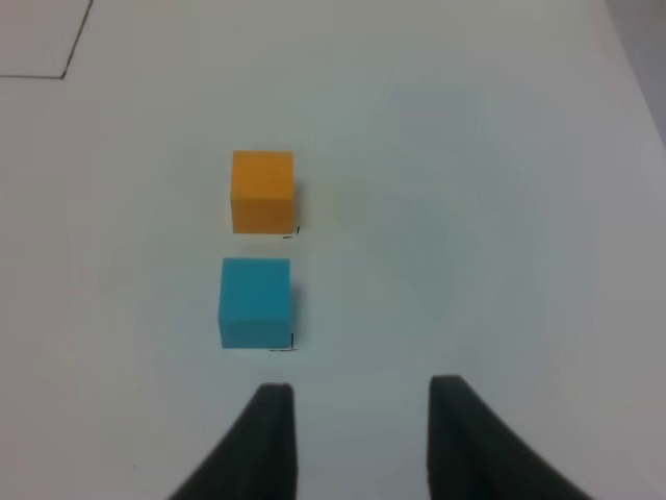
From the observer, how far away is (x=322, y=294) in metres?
0.407

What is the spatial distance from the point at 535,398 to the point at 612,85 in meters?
0.310

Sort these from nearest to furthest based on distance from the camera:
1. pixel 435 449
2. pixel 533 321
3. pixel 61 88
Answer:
pixel 435 449 < pixel 533 321 < pixel 61 88

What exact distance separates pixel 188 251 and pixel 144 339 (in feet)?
0.224

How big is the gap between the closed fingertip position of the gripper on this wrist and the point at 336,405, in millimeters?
251

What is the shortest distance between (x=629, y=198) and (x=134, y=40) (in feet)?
1.383

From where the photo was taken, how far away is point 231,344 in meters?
0.376

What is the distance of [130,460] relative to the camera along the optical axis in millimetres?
340

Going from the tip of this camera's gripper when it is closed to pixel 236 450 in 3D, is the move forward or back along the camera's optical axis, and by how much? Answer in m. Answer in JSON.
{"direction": "back", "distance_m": 0.029}

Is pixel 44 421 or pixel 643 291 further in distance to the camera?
pixel 643 291

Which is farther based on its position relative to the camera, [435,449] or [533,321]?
[533,321]

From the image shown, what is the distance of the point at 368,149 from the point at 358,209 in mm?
61

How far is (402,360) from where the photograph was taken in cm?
38.2

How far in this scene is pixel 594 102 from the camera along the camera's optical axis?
0.529 metres

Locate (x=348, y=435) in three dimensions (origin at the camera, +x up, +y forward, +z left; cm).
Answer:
(-10.2, 35.4, -1.0)

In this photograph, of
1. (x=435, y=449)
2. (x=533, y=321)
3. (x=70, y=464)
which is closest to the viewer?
(x=435, y=449)

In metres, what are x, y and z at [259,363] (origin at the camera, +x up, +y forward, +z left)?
(-0.065, 0.377, 0.043)

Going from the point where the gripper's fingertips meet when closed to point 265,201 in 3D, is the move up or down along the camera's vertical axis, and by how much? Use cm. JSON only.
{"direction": "up", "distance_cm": 6.4}

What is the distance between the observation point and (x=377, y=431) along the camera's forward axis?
35.6cm

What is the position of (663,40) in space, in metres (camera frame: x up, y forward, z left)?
(0.193, 0.571, -0.300)

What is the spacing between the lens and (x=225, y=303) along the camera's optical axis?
1.165 ft

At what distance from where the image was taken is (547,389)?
0.377 meters

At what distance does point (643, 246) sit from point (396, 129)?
0.199 meters

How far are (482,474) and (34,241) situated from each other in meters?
0.400

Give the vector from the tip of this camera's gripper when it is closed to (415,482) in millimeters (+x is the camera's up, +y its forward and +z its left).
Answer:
(-93, 221, -41)

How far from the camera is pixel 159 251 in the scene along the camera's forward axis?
41.9 cm
